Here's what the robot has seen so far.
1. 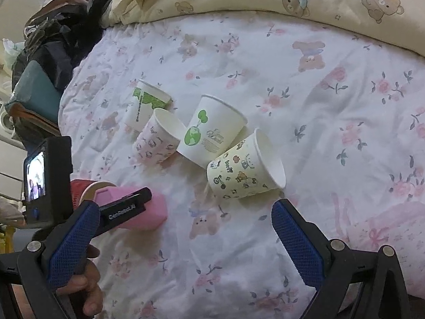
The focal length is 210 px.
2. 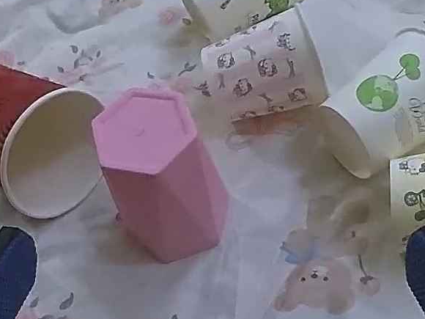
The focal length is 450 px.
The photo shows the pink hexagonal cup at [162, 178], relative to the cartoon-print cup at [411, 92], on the left.
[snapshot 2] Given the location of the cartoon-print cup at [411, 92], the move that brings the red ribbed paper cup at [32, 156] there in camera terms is 23.6 centimeters to the right, 4.2 centimeters up and 4.5 centimeters back.
